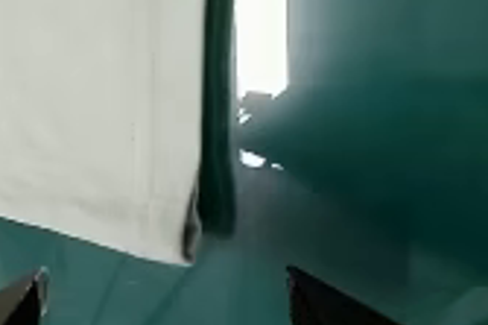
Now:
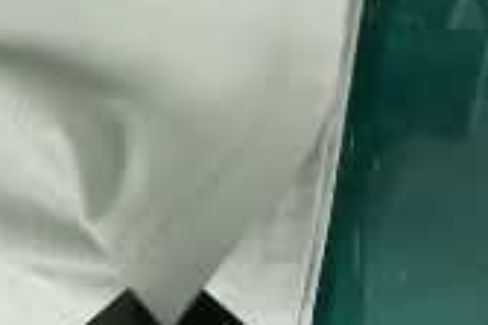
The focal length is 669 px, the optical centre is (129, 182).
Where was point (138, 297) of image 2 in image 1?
on the gripper
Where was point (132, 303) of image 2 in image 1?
on the gripper
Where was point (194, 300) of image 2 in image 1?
on the gripper
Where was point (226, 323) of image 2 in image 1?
on the gripper
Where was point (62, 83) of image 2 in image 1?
out of view
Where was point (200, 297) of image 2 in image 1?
on the gripper
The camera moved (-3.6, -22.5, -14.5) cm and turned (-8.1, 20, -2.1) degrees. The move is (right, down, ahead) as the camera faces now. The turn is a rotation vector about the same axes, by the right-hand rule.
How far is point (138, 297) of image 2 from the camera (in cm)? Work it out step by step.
In image 1: it moves with the camera, so can't triangulate
Estimated depth ≈ 14.8 cm
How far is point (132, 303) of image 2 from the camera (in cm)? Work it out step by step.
In image 1: it moves with the camera, so can't triangulate
Estimated depth ≈ 14.4 cm
